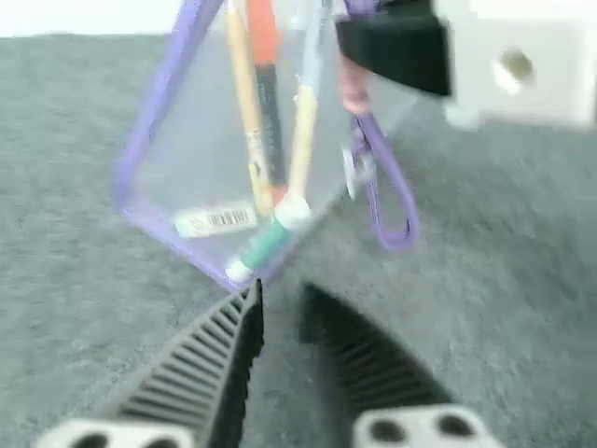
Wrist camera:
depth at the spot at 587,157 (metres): 0.450
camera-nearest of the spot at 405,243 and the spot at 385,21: spot at 385,21
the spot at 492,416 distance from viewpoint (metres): 0.286
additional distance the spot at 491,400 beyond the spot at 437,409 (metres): 0.212
